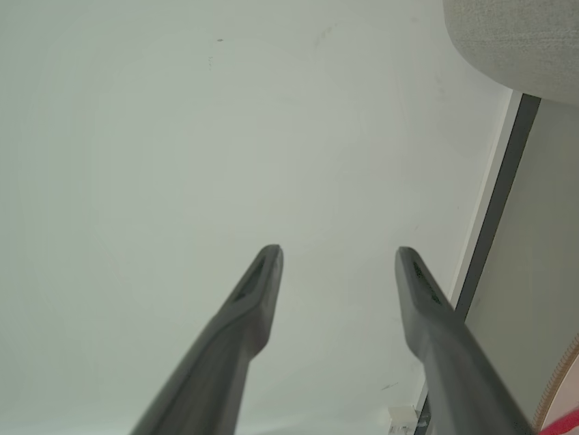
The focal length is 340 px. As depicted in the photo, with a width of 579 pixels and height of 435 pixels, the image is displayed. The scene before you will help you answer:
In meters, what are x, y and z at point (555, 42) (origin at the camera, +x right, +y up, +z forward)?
(0.170, 0.114, 0.193)

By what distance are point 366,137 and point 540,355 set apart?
1.789 feet

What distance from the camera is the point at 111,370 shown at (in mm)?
899

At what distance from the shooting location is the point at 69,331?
0.836m

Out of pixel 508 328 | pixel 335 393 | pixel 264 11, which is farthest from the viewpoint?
pixel 335 393

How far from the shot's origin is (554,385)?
373 millimetres

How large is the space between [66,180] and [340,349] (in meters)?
0.716

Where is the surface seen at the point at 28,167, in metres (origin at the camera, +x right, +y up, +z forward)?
(-0.461, 0.087, 0.664)

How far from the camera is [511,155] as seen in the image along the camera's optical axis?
0.635 metres

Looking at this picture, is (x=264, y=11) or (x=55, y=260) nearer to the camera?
(x=264, y=11)

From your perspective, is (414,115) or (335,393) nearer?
(414,115)

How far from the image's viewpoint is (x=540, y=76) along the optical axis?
23.8cm

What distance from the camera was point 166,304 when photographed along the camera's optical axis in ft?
2.662

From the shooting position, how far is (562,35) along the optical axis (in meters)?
0.184

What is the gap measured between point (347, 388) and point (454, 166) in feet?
2.319

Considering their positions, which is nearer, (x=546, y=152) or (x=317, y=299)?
(x=546, y=152)

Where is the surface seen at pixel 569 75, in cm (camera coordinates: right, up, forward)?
(19.0, 9.8, 20.3)

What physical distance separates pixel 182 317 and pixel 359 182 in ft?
1.716

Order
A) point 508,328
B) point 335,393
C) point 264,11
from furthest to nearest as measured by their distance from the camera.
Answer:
point 335,393 → point 508,328 → point 264,11

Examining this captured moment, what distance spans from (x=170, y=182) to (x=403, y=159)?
0.452m

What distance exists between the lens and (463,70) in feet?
1.878

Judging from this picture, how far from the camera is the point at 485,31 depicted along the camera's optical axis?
0.869 ft

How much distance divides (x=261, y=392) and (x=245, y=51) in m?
0.862
